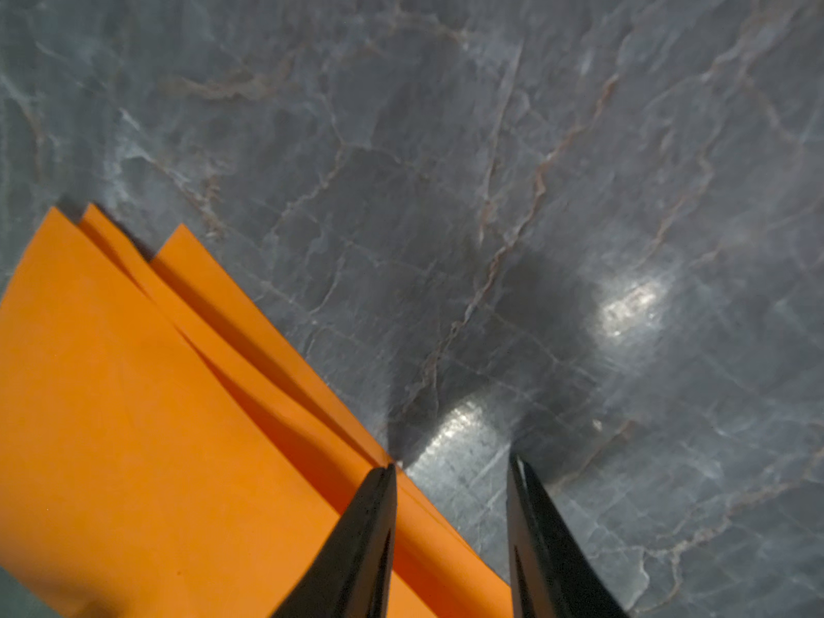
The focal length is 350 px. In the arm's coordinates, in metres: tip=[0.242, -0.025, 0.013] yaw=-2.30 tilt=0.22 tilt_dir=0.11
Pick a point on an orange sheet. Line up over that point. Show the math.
Orange sheet: pixel (167, 460)
Going straight down, the gripper lands at: (451, 477)
Offset right in the image ≈ -0.099 m
Offset up in the image ≈ -0.009 m, after correcting for the viewing angle (in raw pixels, the point is above the landing spot)
Image right, in the arm's axes = (cos(yaw), sin(yaw)) = (cos(-2.30), sin(-2.30)) = (-0.666, -0.746)
Image up, in the arm's axes = (-sin(yaw), cos(yaw)) = (0.746, -0.666)
Move = offset right · image right + offset up · image up = -0.099 · (-0.666, -0.746) + (-0.009) · (0.746, -0.666) = (0.059, 0.080) m
Target = tip + move = (0.242, -0.025) + (0.059, 0.080) = (0.301, 0.055) m
Length of the move = √(0.059² + 0.080²) = 0.099 m
Already lined up (within 0.02 m)? 0.099 ≥ 0.02, so no
